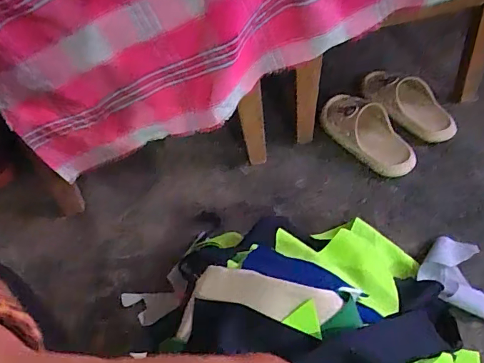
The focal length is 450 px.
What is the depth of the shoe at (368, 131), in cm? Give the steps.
Edge pixels: (328, 99), (414, 167)
True span across the line of sight ≈ 20.5 cm
Apparent span = √((414 − 328)² + (167 − 99)²) = 110 px
Depth = focal length × true span ÷ apparent span = 450 × 20.5 ÷ 110 = 83.9 cm
